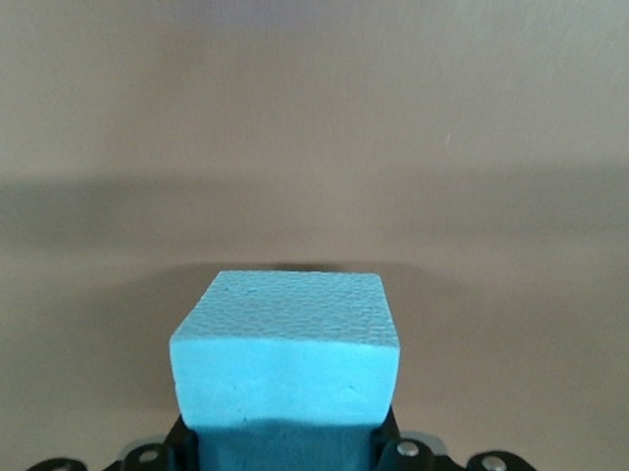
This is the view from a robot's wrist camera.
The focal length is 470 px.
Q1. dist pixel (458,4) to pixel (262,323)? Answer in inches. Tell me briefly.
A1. 5.5 inches or so.

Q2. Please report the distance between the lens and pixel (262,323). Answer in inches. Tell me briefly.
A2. Estimated at 5.1 inches.

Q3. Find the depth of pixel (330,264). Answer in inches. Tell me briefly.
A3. Looks like 8.1 inches.

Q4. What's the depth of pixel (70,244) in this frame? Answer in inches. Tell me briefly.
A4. 8.2 inches from the camera.

